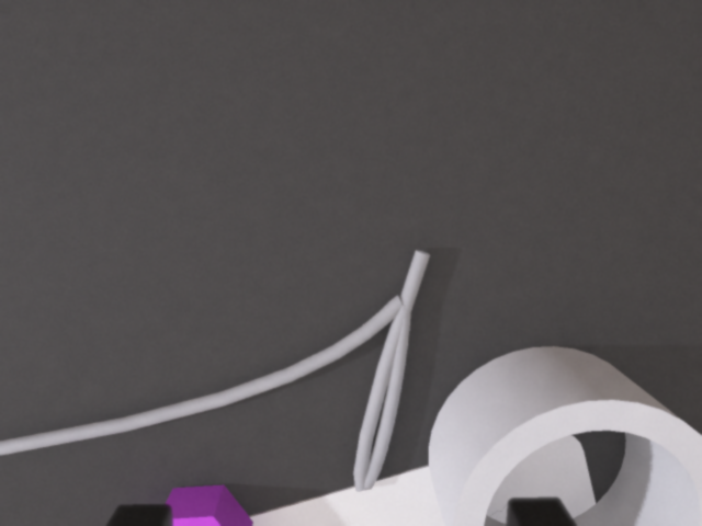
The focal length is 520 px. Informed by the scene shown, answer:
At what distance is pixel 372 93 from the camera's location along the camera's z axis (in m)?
0.196

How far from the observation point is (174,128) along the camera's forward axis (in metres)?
0.197

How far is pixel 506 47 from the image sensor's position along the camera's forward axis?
0.194m

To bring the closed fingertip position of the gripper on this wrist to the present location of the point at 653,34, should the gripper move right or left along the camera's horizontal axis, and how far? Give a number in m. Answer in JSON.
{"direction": "right", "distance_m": 0.114}

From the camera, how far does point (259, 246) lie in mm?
207

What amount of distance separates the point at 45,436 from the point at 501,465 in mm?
182

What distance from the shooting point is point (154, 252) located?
0.679 feet

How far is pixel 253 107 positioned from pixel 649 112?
0.496 feet

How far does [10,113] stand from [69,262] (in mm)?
59

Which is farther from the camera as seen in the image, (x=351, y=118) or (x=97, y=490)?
(x=97, y=490)

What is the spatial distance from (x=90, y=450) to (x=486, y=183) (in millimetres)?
200

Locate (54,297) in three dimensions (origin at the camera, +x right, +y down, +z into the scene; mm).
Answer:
(-119, 14, 210)

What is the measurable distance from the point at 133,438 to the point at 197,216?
0.101 m

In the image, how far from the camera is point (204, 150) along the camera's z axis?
0.199 meters

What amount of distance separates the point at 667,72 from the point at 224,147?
170 millimetres

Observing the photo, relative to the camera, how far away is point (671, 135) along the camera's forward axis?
0.663 ft

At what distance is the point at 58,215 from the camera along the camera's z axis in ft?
0.666

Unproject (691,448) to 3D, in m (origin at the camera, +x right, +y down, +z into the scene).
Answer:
(0.114, 0.062, 0.175)

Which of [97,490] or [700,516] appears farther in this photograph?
[97,490]

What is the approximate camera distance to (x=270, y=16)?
19.0 cm

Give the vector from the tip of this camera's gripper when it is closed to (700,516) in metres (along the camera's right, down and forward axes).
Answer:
(0.123, 0.039, 0.080)

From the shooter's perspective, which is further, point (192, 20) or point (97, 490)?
point (97, 490)

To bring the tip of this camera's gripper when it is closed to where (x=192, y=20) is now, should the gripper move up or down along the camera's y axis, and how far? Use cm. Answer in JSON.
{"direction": "up", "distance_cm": 13.7}

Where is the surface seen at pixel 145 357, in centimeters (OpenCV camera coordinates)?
(-8.5, 3.9, 21.6)

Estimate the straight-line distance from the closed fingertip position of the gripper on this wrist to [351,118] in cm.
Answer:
14.2
